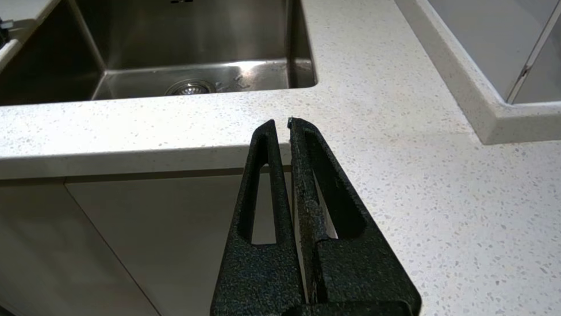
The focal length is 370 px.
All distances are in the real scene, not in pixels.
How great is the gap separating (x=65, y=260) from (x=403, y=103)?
62.0 cm

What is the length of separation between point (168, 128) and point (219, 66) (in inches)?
18.95

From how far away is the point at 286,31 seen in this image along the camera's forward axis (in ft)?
2.75

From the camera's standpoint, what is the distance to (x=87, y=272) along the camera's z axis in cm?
68.6

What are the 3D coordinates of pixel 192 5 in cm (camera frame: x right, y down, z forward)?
(-19.3, -33.4, 78.9)

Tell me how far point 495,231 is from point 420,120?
5.96 inches

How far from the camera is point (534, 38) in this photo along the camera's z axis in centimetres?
34.7

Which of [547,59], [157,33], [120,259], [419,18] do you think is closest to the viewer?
[547,59]

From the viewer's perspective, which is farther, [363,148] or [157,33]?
[157,33]

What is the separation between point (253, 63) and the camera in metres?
0.89

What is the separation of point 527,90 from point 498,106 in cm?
2.9

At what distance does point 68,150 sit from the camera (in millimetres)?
426

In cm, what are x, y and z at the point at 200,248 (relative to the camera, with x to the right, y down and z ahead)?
(-13.7, 15.4, 63.2)

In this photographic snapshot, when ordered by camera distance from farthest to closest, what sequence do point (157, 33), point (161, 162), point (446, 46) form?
1. point (157, 33)
2. point (446, 46)
3. point (161, 162)

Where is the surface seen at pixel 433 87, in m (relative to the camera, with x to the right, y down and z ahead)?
(0.195, -0.090, 0.484)

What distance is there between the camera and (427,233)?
0.34 m

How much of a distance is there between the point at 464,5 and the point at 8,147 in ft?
1.91

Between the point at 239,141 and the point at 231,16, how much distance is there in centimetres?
48.7

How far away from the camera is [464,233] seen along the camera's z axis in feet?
1.13

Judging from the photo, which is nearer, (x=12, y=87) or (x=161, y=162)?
(x=161, y=162)

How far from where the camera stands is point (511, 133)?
40.7 cm

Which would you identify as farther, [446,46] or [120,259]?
[120,259]

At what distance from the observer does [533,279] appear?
31.6 cm
